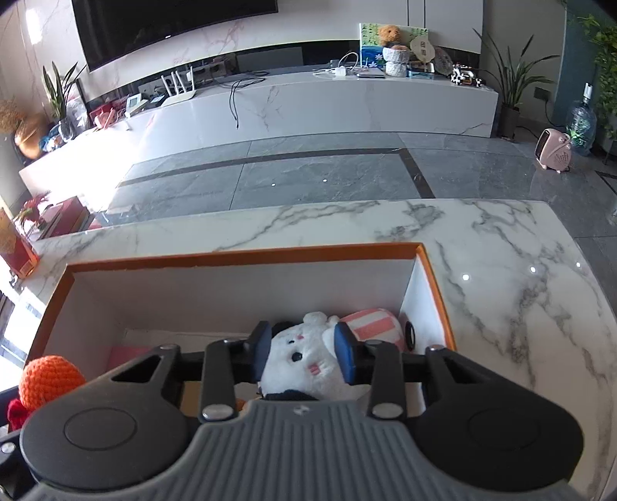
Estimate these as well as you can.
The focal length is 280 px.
Question: Work out whether the pink-striped plush at (372, 326) or the point at (299, 362) is the more distant one. Tell me briefly.
Answer: The pink-striped plush lies farther out.

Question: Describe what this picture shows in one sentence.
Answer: A black gripper is held over an open white box with an orange-brown rim that has soft toys inside, on a marble-patterned table in a living room.

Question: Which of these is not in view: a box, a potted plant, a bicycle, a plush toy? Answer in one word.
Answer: Bicycle

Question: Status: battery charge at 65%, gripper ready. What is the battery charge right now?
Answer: The battery charge is at 65%.

Question: Give me the depth of pixel (399, 20). [millimeters] Tell me briefly.
Answer: Maybe 1060 mm.

